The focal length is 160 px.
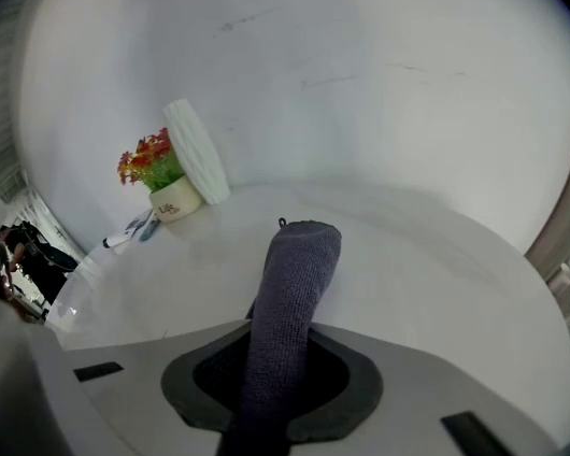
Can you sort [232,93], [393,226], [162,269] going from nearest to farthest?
[393,226]
[162,269]
[232,93]

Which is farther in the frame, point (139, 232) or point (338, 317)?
point (139, 232)

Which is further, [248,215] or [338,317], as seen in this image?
[248,215]

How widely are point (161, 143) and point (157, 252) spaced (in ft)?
0.673

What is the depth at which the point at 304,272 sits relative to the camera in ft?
0.313

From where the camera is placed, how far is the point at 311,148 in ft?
0.964

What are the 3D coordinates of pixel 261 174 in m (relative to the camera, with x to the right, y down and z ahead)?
(-0.049, -0.116, 0.344)

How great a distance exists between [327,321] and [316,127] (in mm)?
296

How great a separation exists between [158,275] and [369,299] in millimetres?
271

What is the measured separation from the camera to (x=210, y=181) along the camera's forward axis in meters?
0.293

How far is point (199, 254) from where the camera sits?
21.5 centimetres

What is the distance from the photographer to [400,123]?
22.8 centimetres

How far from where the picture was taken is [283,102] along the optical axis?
25.0 centimetres

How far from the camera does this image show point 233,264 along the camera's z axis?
18.5cm

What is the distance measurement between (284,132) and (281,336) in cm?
31.4

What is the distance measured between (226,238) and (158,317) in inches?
5.43

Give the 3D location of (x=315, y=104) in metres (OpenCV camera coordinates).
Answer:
(0.054, -0.210, 0.244)

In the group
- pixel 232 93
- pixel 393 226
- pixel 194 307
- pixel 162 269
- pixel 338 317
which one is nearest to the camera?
pixel 338 317

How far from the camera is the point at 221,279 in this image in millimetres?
171

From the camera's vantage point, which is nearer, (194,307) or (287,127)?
(194,307)

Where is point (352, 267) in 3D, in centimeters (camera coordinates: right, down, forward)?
(6.5, 3.7, 14.8)

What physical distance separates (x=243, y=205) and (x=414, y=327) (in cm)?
29.0

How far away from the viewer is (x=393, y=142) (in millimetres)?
252
